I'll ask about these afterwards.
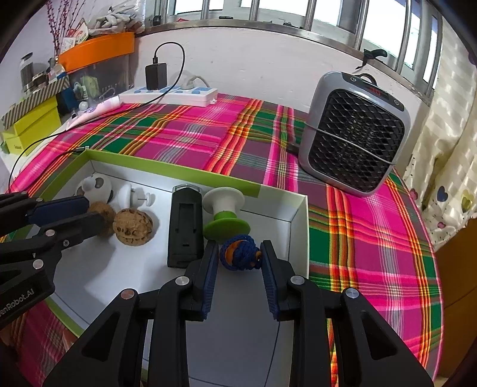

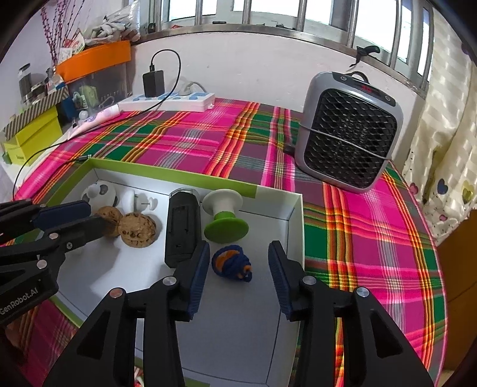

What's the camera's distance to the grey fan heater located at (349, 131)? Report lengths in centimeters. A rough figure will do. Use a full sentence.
The depth of the grey fan heater located at (349, 131) is 16 cm.

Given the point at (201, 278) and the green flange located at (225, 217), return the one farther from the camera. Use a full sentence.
In this photo, of the point at (201, 278) and the green flange located at (225, 217), the more distant one is the green flange located at (225, 217).

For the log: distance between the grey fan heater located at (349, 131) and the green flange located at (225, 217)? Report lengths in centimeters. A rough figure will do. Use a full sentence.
The straight-line distance between the grey fan heater located at (349, 131) and the green flange located at (225, 217) is 15 cm.

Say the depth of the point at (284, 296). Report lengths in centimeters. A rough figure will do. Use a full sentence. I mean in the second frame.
The camera sees the point at (284, 296) at a depth of 7 cm.

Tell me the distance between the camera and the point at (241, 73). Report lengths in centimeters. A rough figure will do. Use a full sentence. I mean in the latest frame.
In camera coordinates, the point at (241, 73) has a depth of 41 cm.

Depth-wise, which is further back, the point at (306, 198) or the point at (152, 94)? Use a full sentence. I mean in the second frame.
Of the pair the point at (306, 198) and the point at (152, 94), the one farther out is the point at (152, 94).

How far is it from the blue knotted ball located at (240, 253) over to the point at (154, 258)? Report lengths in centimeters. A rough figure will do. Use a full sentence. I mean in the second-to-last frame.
distance from the blue knotted ball located at (240, 253) to the point at (154, 258) is roughly 7 cm

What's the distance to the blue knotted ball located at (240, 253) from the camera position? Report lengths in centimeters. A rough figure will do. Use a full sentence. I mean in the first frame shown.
The camera is separated from the blue knotted ball located at (240, 253) by 11 cm.

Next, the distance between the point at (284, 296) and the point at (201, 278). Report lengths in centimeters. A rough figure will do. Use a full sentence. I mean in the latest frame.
Measured in 3D, the distance from the point at (284, 296) to the point at (201, 278) is 4 cm.

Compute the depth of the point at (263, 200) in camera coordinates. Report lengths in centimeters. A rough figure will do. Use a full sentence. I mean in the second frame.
The distance between the lens and the point at (263, 200) is 15 cm.

